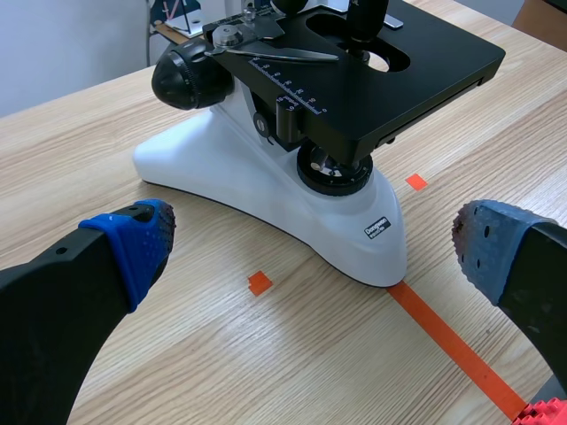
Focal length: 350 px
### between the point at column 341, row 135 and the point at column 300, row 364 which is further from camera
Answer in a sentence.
The point at column 300, row 364 is further.

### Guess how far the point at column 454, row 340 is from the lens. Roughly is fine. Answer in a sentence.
The depth is 0.29 m.

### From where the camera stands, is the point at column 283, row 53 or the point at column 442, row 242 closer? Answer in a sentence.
The nearer one is the point at column 283, row 53.

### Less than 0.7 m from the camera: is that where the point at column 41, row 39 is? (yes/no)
No

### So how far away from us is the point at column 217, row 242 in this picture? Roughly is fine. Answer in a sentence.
The camera is 0.34 m from the point at column 217, row 242.

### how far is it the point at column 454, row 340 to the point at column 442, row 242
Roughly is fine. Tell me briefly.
0.10 m or so.

